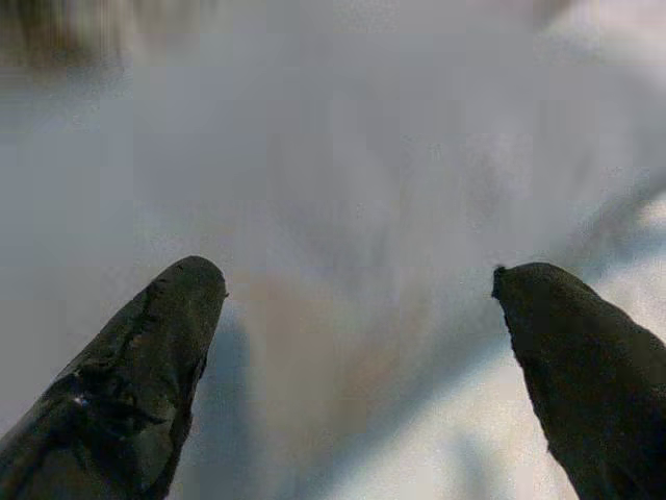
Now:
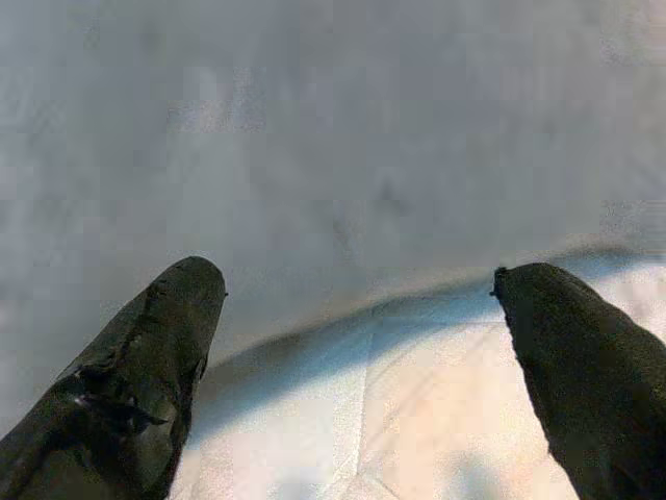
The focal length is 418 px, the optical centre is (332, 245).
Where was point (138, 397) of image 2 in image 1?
on the gripper
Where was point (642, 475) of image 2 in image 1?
on the gripper
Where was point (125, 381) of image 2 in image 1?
on the gripper
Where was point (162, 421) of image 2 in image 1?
on the gripper
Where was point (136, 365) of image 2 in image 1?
on the gripper
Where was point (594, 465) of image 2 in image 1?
on the gripper
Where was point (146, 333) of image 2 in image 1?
on the gripper
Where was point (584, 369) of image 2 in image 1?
on the gripper
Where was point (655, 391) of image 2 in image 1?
on the gripper
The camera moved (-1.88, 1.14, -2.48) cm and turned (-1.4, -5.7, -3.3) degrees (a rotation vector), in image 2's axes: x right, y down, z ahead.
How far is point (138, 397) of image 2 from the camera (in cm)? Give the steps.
Match in image 1: it moves with the camera, so can't triangulate
Depth by eye ≈ 6.2 cm
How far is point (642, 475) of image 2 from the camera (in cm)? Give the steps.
Match in image 1: it moves with the camera, so can't triangulate
Depth by eye ≈ 5.9 cm
